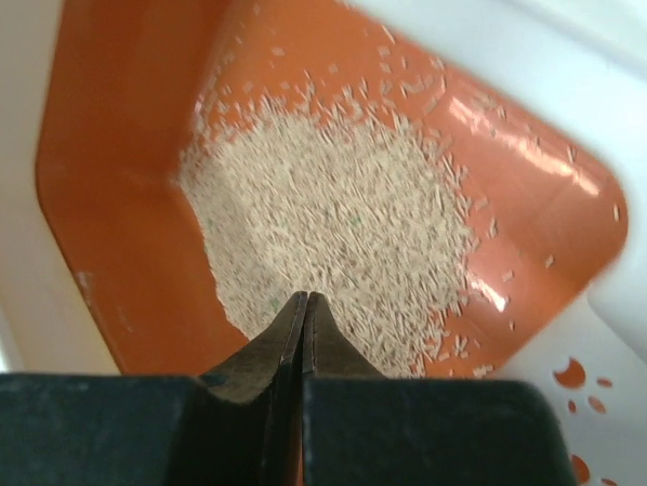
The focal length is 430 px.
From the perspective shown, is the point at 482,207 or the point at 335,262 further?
the point at 335,262

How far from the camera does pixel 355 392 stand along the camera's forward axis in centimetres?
3.3

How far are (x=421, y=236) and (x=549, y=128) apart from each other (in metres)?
0.08

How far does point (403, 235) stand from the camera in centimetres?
23.1

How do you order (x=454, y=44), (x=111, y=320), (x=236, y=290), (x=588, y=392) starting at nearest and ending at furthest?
(x=588, y=392) < (x=454, y=44) < (x=111, y=320) < (x=236, y=290)

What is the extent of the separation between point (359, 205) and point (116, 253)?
188mm

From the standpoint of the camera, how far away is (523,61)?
18.9 cm

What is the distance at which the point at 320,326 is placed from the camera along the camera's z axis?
0.350 feet

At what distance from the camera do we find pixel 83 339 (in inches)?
9.81

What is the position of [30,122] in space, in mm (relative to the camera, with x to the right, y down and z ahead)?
(-199, -82, 287)

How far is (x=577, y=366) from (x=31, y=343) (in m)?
0.27

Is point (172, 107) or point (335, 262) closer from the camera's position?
point (335, 262)

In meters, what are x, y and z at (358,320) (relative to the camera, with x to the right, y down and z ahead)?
(0.021, 0.046, 0.253)

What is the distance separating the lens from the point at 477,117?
0.20 m

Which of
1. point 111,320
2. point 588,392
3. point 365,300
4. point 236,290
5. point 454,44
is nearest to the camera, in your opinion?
point 588,392

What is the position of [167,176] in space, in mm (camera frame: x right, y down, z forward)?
(-136, -57, 370)

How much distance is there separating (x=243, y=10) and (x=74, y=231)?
7.97 inches

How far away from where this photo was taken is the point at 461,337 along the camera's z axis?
219mm

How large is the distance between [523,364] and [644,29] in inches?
5.73

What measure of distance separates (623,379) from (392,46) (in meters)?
0.19

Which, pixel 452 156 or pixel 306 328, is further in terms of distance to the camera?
pixel 452 156

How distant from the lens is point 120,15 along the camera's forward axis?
0.28m

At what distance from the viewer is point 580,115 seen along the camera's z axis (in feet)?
0.58
